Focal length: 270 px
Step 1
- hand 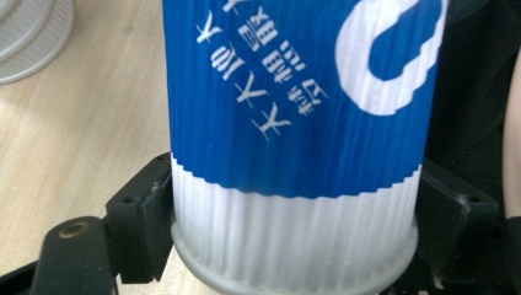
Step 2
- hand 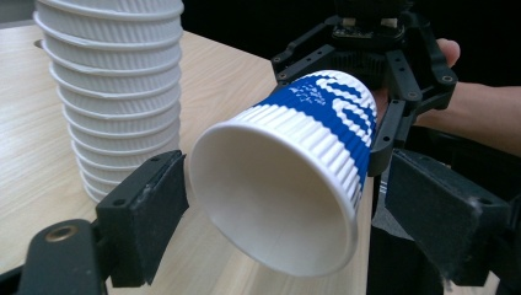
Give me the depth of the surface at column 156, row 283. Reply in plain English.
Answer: In camera coordinates, the surface at column 156, row 283 has a depth of 7.0 inches.
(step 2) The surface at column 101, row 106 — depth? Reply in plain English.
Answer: The surface at column 101, row 106 sits 6.2 inches from the camera.
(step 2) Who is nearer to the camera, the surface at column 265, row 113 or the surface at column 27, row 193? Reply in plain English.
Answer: Of the surface at column 265, row 113 and the surface at column 27, row 193, the one in front from the camera's view is the surface at column 265, row 113.
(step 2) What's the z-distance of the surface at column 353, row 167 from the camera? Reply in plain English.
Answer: Judging by eye, the surface at column 353, row 167 is 3.7 inches from the camera.
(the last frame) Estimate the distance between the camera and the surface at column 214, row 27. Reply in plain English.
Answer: Relative to the camera, the surface at column 214, row 27 sits at a depth of 27.4 inches.
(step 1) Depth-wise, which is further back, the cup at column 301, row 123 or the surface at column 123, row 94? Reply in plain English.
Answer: Of the cup at column 301, row 123 and the surface at column 123, row 94, the one sitting further away is the surface at column 123, row 94.
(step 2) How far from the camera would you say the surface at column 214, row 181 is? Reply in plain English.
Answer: The camera is separated from the surface at column 214, row 181 by 4.6 inches.
